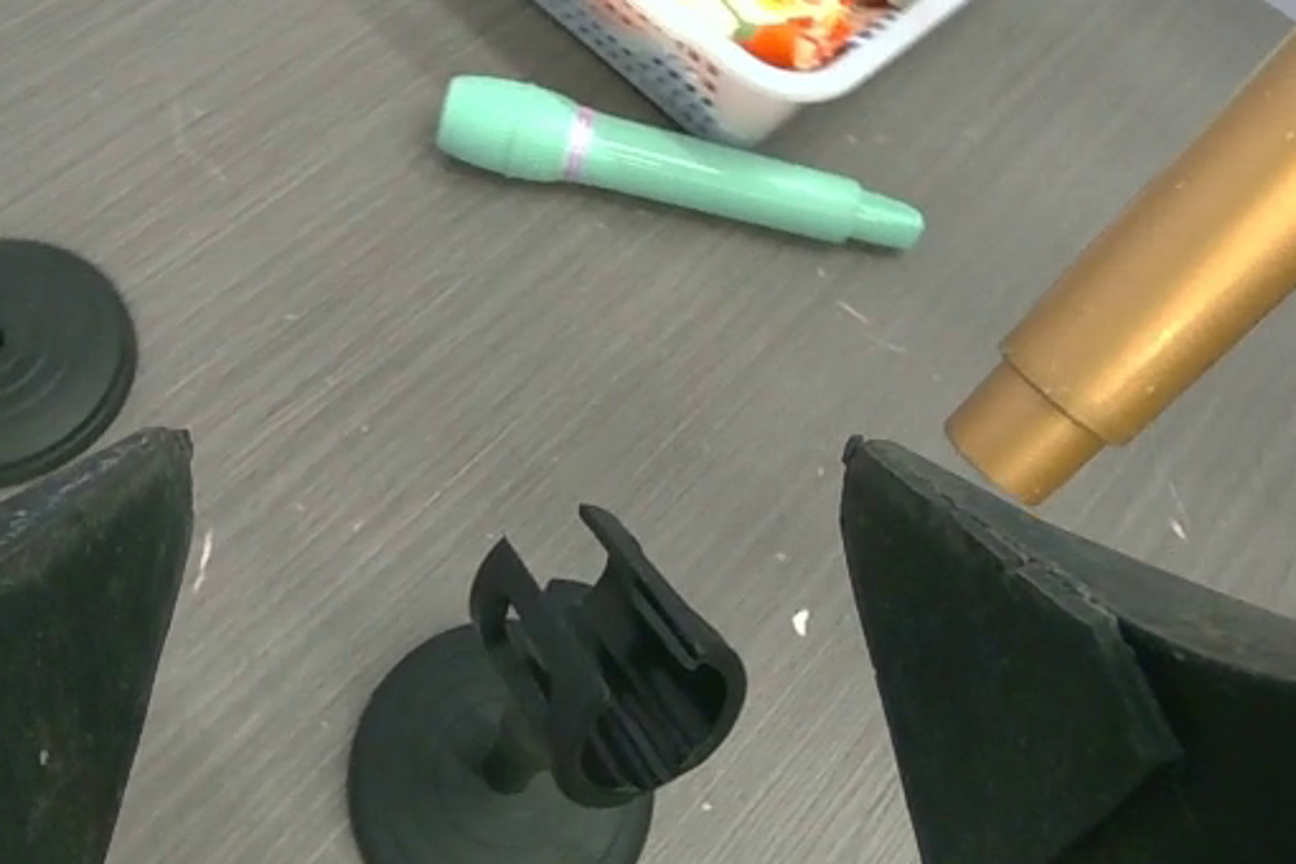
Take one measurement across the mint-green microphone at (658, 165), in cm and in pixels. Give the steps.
Actual span: about 23.1 cm
Edge pixels: (444, 112), (920, 231)
Apparent span = sqrt((920 - 444)^2 + (231 - 112)^2) = 491 px
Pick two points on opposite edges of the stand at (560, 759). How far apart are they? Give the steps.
Actual span: about 10.4 cm
Edge pixels: (423, 644), (647, 831)
Apparent span = sqrt((647 - 423)^2 + (831 - 644)^2) = 292 px
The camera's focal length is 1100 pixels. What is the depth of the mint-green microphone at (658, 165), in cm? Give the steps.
Depth = focal length * actual span / apparent span = 1100 * 23.1 / 491 = 51.8 cm
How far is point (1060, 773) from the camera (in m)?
0.087
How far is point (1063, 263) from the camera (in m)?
0.547
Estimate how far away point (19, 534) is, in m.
0.101
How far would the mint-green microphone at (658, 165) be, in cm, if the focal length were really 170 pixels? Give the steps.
Depth = focal length * actual span / apparent span = 170 * 23.1 / 491 = 8.0 cm
